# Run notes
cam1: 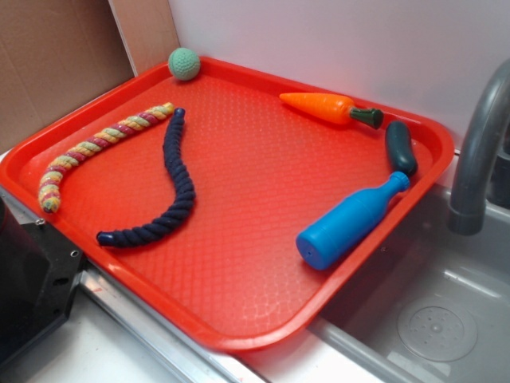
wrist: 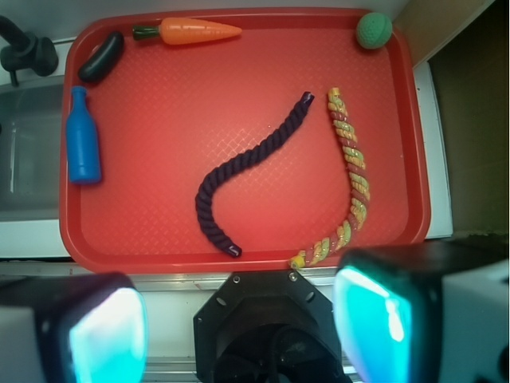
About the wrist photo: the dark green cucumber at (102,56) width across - 0.027 m
